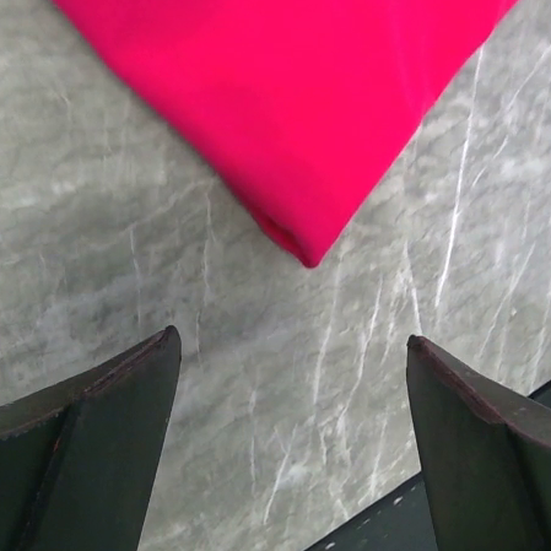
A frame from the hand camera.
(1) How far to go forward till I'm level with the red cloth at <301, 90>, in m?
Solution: 0.118
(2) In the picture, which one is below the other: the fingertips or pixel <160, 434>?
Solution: pixel <160, 434>
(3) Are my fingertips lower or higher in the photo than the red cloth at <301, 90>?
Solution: lower
